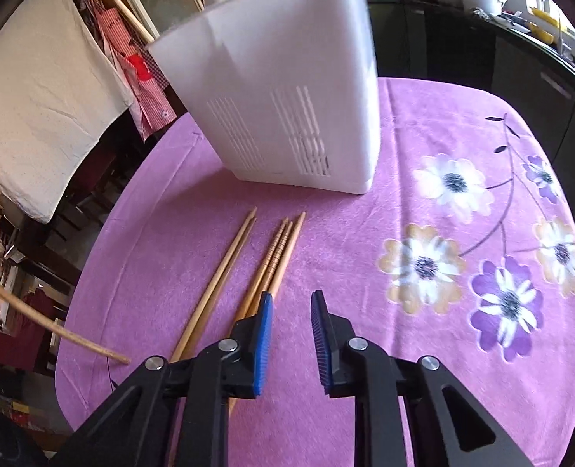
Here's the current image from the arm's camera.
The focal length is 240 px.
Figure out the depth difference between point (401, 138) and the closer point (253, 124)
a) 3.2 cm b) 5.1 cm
b)
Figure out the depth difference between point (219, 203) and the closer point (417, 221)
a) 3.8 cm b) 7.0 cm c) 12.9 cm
b)
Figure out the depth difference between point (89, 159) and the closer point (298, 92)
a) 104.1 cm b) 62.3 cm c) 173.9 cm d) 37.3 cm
a)
